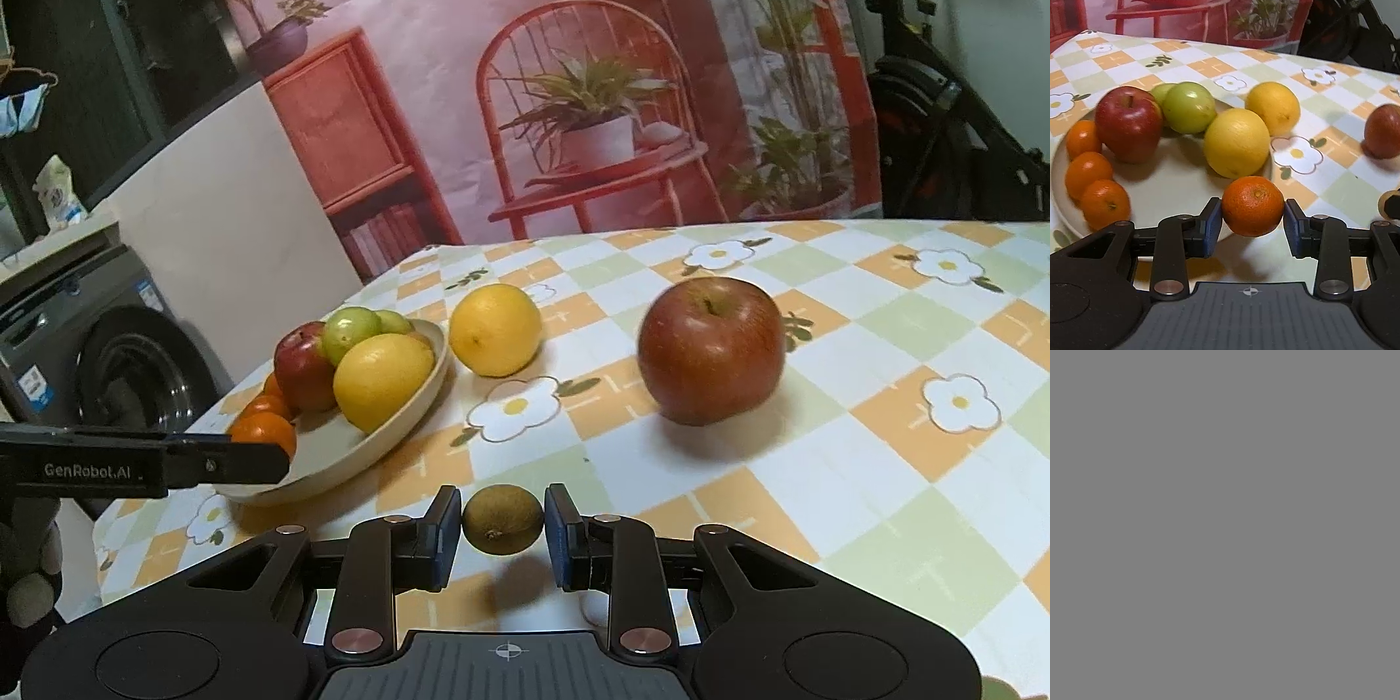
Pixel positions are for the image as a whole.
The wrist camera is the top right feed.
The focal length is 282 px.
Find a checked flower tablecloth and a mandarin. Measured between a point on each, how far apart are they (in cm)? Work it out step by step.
Checked flower tablecloth: pixel (1335, 185), depth ≈ 26.5 cm
Mandarin: pixel (1252, 206), depth ≈ 14.4 cm
Difference in the image plane ≈ 8.4 cm
Depth difference = 26.5 − 14.4 = 12.1 cm
Straight-line distance = √(difference in the image plane² + depth difference²) = √(8.4² + 12.1²) = 14.7 cm
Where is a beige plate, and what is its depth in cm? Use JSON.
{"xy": [1167, 185], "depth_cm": 22.9}
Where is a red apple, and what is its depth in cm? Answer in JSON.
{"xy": [1128, 123], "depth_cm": 20.7}
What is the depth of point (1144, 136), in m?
0.214
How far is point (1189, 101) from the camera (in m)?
0.225
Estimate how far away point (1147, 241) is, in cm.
9.3
